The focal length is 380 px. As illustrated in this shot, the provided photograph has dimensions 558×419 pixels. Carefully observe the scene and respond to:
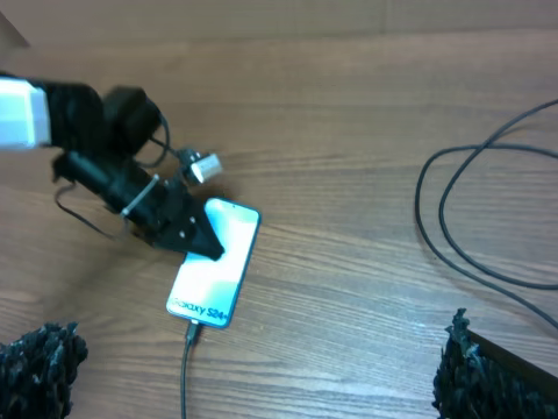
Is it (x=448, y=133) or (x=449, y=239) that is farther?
(x=448, y=133)

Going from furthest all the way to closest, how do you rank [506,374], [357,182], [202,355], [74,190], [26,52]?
[26,52] → [74,190] → [357,182] → [202,355] → [506,374]

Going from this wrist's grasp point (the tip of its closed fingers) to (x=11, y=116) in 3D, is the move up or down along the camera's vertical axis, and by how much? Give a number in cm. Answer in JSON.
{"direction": "up", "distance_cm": 11.1}

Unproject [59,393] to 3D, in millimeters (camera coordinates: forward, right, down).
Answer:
(85, -51, 43)

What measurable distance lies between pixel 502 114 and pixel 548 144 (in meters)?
0.067

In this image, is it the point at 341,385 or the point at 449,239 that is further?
the point at 449,239

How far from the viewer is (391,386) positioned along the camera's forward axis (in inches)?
15.23

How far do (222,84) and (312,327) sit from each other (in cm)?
44.5

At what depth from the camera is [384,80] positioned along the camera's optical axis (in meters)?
0.585

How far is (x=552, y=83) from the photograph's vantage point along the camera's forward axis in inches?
20.45

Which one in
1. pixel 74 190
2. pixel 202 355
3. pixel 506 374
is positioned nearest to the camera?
pixel 506 374

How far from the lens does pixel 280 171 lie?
0.543 metres

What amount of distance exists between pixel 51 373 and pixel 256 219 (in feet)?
1.388

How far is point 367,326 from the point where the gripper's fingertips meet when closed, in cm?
35.3

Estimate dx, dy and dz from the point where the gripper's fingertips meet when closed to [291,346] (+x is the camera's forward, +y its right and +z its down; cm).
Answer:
(33.0, 1.7, 11.9)

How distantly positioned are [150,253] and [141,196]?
13.8 centimetres

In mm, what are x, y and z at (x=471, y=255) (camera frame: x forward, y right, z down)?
(432, 216, 52)

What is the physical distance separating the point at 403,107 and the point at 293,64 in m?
0.209

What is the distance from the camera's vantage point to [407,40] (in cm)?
61.6

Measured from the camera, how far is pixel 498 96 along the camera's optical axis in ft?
1.733

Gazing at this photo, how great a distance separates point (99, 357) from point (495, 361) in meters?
0.499

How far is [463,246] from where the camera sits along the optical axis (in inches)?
17.29

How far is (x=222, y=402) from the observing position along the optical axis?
0.411 m

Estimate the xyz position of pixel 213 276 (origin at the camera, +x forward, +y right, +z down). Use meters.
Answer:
(0.469, -0.083, 0.084)

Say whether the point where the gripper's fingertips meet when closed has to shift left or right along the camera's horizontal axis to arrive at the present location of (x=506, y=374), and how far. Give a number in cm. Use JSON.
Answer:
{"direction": "right", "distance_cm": 4.7}

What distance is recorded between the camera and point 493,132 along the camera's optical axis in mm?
502
